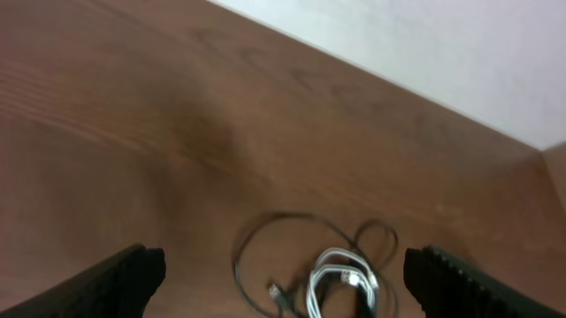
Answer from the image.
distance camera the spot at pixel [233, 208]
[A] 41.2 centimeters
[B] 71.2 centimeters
[A] 41.2 centimeters
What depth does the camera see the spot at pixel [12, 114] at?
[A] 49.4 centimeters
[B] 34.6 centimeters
[B] 34.6 centimeters
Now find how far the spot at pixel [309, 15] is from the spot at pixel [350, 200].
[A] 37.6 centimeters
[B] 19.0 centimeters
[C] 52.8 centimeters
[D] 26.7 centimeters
[A] 37.6 centimeters
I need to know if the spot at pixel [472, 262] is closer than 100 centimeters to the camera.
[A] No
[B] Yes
[B] Yes
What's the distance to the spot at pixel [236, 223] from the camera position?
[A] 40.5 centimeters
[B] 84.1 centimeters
[A] 40.5 centimeters
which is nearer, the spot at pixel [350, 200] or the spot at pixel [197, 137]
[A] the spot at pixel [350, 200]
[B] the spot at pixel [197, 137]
[B] the spot at pixel [197, 137]
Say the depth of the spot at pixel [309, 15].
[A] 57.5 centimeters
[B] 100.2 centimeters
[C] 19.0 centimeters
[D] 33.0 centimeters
[A] 57.5 centimeters
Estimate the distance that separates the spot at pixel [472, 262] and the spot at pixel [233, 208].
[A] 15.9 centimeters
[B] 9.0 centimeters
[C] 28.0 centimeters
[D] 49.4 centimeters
[D] 49.4 centimeters
